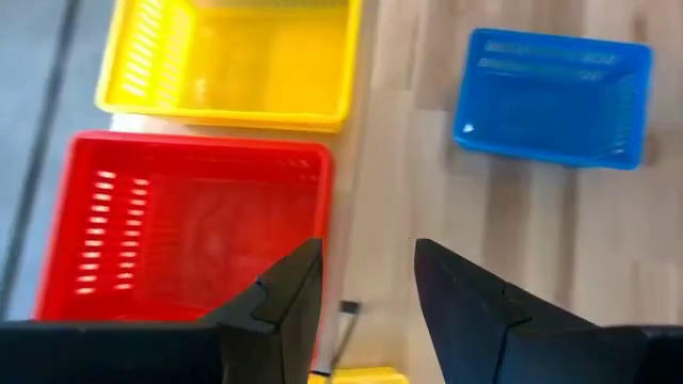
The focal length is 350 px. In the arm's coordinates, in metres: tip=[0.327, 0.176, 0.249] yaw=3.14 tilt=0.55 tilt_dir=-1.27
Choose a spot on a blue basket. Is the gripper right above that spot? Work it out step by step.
Blue basket: pixel (553, 105)
Where the gripper would land: (400, 256)
Error right in the picture ≈ 0.165 m
Error up in the picture ≈ 0.156 m
Picture right, in the arm's axes = (cos(yaw), sin(yaw)) = (cos(3.14), sin(3.14)) = (-1.000, 0.002)
Picture up, in the arm's axes = (-sin(yaw), cos(yaw)) = (-0.002, -1.000)
Move = error right * picture right + error up * picture up = 0.165 * (-1.000, 0.002) + 0.156 * (-0.002, -1.000) = (-0.165, -0.156) m
Target = tip + move = (0.327, 0.176) + (-0.165, -0.156) = (0.162, 0.020) m
Distance to move = sqrt((-0.165)^2 + (-0.156)^2) = 0.227 m
Lined up (within 0.02 m)? 0.227 >= 0.02, so no
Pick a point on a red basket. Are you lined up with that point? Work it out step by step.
Red basket: pixel (188, 209)
Where the gripper would land: (400, 256)
Error right in the picture ≈ -0.146 m
Error up in the picture ≈ 0.034 m
Picture right, in the arm's axes = (cos(yaw), sin(yaw)) = (cos(3.14), sin(3.14)) = (-1.000, 0.002)
Picture up, in the arm's axes = (-sin(yaw), cos(yaw)) = (-0.002, -1.000)
Move = error right * picture right + error up * picture up = -0.146 * (-1.000, 0.002) + 0.034 * (-0.002, -1.000) = (0.146, -0.034) m
Target = tip + move = (0.327, 0.176) + (0.146, -0.034) = (0.473, 0.142) m
Distance to move = sqrt(0.146^2 + (-0.034)^2) = 0.150 m
Lined up (within 0.02 m)? 0.150 >= 0.02, so no
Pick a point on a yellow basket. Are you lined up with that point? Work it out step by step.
Yellow basket: pixel (238, 63)
Where the gripper would land: (400, 256)
Error right in the picture ≈ -0.179 m
Error up in the picture ≈ 0.223 m
Picture right, in the arm's axes = (cos(yaw), sin(yaw)) = (cos(3.14), sin(3.14)) = (-1.000, 0.002)
Picture up, in the arm's axes = (-sin(yaw), cos(yaw)) = (-0.002, -1.000)
Move = error right * picture right + error up * picture up = -0.179 * (-1.000, 0.002) + 0.223 * (-0.002, -1.000) = (0.179, -0.223) m
Target = tip + move = (0.327, 0.176) + (0.179, -0.223) = (0.506, -0.047) m
Distance to move = sqrt(0.179^2 + (-0.223)^2) = 0.286 m
Lined up (within 0.02 m)? 0.286 >= 0.02, so no
